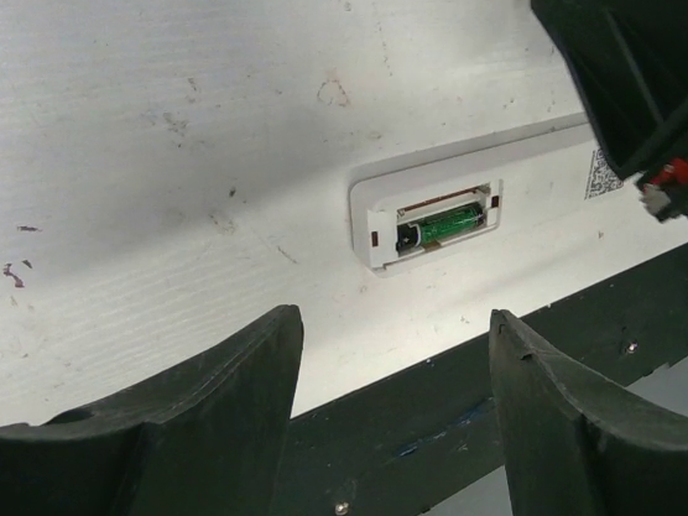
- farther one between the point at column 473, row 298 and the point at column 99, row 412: the point at column 473, row 298
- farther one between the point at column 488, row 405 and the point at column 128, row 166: the point at column 488, row 405
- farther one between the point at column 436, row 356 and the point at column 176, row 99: the point at column 436, row 356
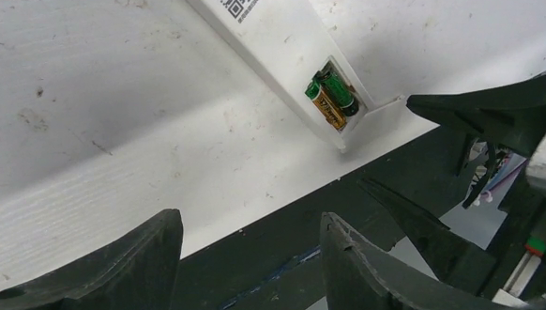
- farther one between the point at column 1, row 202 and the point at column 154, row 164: the point at column 154, row 164
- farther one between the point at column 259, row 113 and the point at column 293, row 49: the point at column 259, row 113
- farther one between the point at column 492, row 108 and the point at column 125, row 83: the point at column 492, row 108
